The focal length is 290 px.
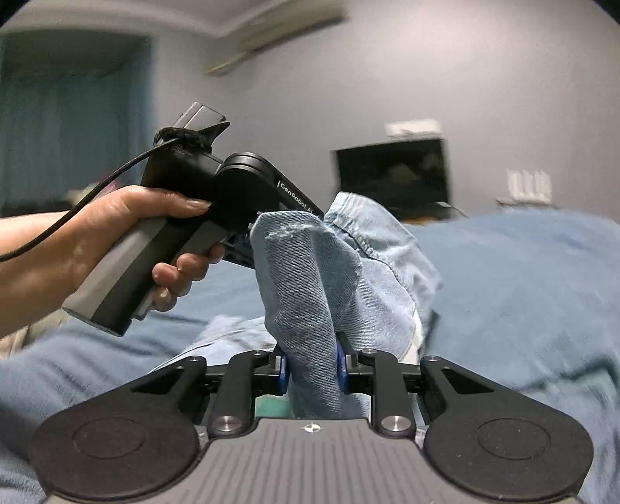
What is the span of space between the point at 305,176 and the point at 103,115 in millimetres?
1993

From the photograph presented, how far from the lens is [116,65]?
1771 mm

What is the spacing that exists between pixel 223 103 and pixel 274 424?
3044mm

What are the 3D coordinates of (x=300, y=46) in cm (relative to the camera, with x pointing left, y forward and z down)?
(8.5, 193.1, -192.4)

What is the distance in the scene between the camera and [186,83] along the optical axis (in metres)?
2.100

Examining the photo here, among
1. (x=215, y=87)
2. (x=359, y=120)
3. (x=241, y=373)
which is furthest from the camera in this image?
(x=215, y=87)

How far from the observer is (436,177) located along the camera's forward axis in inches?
64.36

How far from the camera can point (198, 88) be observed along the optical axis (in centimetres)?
220.9

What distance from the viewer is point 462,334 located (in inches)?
14.07

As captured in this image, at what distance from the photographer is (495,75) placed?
129.3 centimetres

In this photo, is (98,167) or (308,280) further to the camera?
(98,167)

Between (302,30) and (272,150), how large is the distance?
1.175 m

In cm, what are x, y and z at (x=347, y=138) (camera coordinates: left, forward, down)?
(-26.8, 197.7, -98.1)

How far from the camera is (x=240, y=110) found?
2.400 m

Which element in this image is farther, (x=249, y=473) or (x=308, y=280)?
(x=308, y=280)

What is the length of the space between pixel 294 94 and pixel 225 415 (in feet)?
8.303

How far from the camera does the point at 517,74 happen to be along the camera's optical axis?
120.3 centimetres

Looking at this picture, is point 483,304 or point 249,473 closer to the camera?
point 249,473

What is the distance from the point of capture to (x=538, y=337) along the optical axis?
0.939 feet

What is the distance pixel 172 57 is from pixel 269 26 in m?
0.965

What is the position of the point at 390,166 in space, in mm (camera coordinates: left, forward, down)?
(-517, 1755, -685)

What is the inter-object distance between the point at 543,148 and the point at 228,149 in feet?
8.714

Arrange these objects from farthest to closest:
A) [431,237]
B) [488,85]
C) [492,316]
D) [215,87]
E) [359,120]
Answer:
[215,87] > [359,120] > [488,85] > [431,237] > [492,316]
